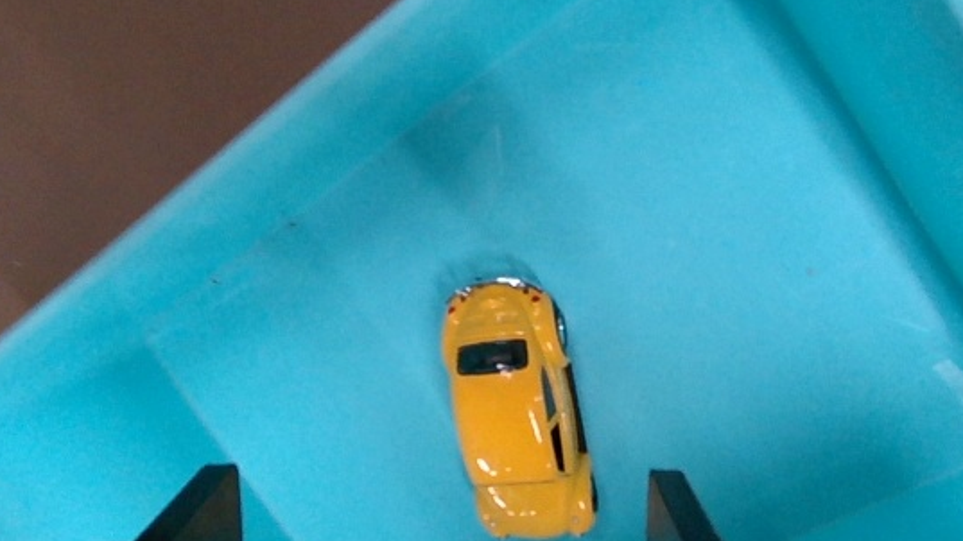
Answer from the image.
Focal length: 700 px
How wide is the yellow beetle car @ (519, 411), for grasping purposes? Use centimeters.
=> 4.5 centimeters
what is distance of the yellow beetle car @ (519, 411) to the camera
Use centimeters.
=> 23.7 centimeters
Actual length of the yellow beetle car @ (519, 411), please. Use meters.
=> 0.098 meters
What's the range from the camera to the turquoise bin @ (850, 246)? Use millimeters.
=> 242 millimeters
